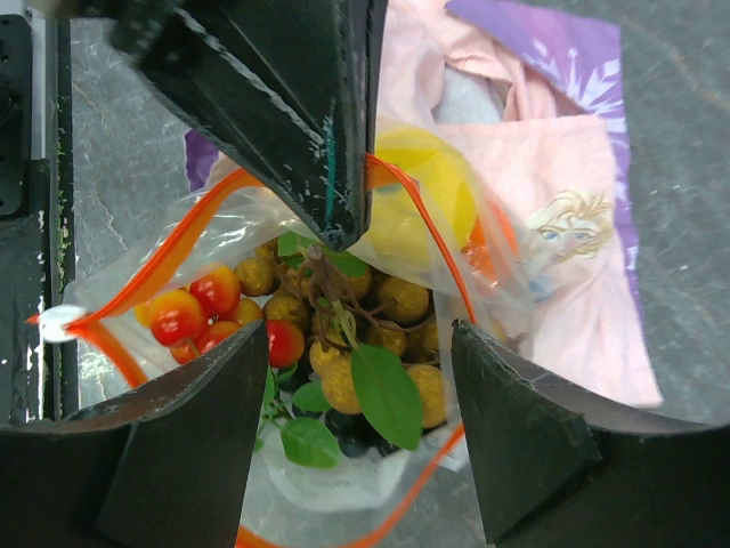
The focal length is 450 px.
* **the yellow fruit @ x=412, y=297 physical width:** 2.7 cm
